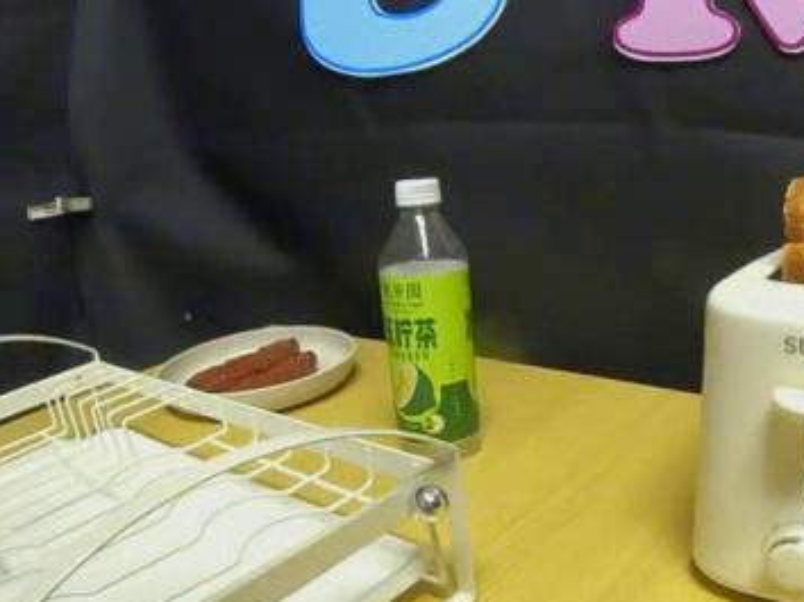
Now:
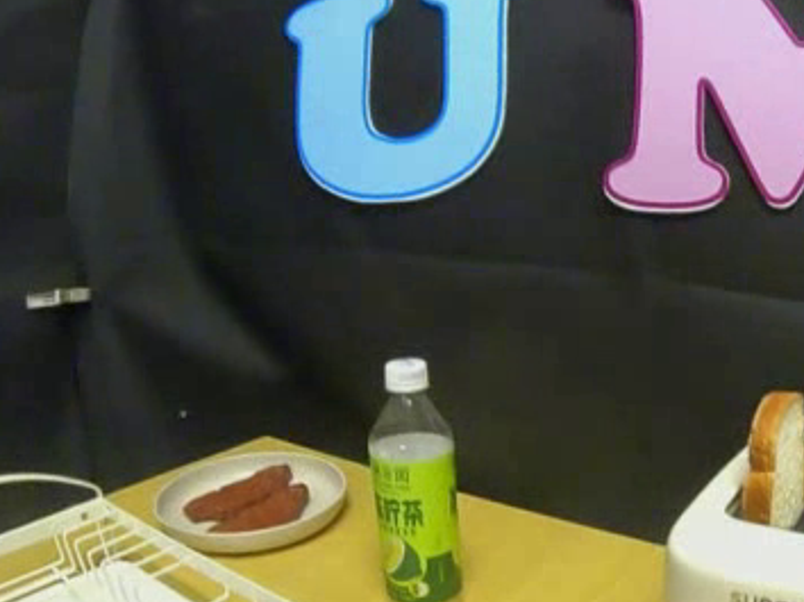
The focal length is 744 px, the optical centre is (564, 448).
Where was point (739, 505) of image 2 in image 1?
[780, 273]
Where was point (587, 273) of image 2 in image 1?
[599, 125]
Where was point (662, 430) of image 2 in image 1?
[684, 271]
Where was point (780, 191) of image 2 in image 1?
[791, 38]
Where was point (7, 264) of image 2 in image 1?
[9, 179]
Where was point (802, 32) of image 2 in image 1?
out of view
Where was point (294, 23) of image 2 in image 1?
out of view
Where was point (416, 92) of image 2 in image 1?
out of view
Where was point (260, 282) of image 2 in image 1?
[265, 173]
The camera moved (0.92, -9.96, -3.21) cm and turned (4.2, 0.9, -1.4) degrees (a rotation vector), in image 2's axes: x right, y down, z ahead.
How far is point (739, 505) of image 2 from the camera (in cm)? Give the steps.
Match in image 1: (780, 273)
Lens distortion: too large to triangulate
Depth: about 39.1 cm
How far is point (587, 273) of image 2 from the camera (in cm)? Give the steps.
Match in image 1: (599, 125)
Lens distortion: too large to triangulate
Depth: about 66.5 cm
